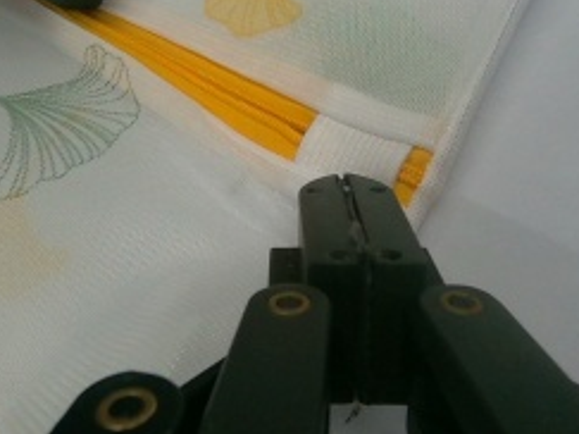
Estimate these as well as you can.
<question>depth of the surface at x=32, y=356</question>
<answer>109 millimetres.</answer>
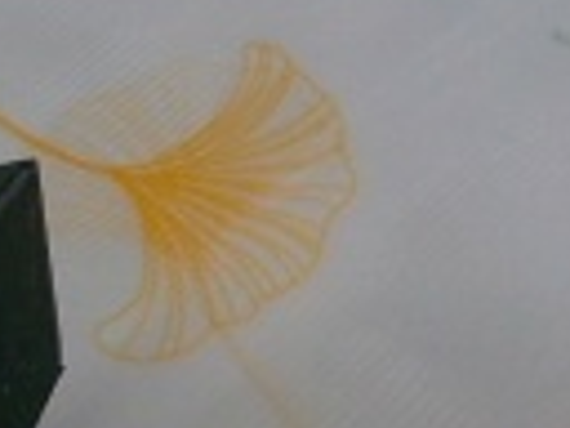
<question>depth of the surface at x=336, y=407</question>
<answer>125 millimetres.</answer>
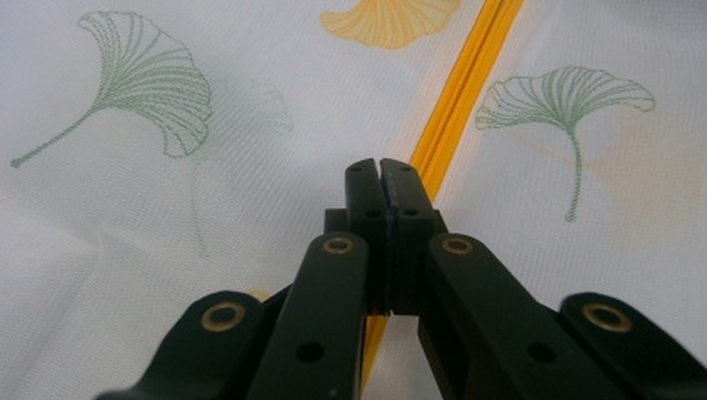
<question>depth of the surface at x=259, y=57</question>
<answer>125 millimetres.</answer>
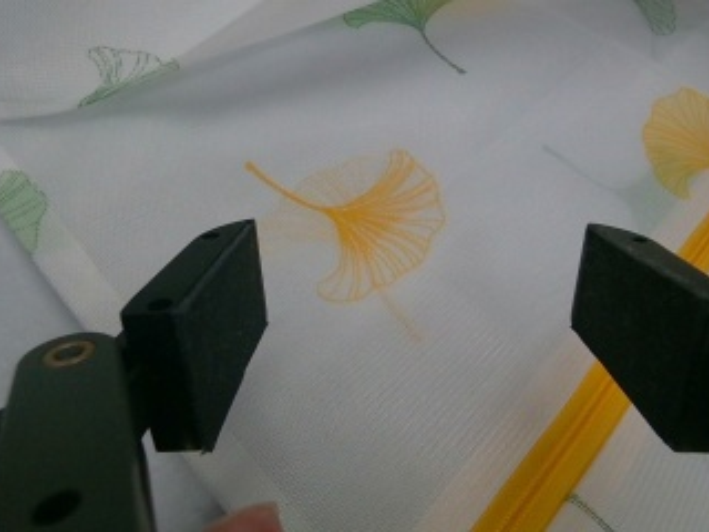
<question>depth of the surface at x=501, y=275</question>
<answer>136 millimetres.</answer>
